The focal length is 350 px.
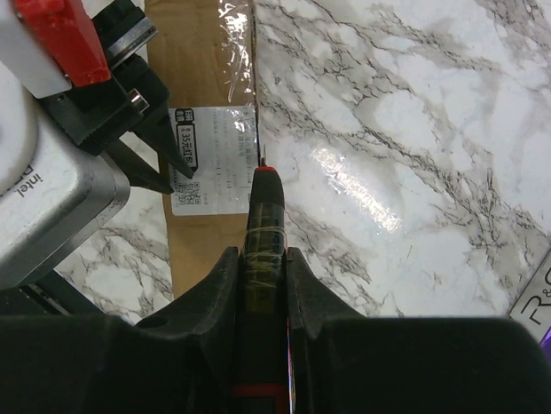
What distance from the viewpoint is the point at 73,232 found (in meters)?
0.09

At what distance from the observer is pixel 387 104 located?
0.31 metres

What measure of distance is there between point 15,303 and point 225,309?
1.182 feet

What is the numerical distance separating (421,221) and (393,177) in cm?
5.2

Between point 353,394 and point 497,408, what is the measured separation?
0.042 ft

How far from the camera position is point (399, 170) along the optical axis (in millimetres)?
323

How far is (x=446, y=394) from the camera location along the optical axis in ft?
0.10

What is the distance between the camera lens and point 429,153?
0.32 metres

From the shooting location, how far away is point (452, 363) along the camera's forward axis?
0.03 m

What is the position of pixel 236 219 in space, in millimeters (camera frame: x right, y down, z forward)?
(-28, 9, 252)

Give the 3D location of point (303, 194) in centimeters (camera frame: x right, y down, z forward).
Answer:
(2.6, -1.2, 32.6)

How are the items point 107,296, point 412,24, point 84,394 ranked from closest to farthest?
point 84,394, point 412,24, point 107,296

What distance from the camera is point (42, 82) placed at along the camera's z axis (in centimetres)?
6.7

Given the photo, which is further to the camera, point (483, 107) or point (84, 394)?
point (483, 107)

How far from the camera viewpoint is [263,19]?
30.0 centimetres

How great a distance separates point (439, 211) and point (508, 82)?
0.432 feet

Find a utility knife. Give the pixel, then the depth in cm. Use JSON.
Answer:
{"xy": [263, 216], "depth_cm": 15.1}

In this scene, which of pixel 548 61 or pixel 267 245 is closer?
pixel 267 245
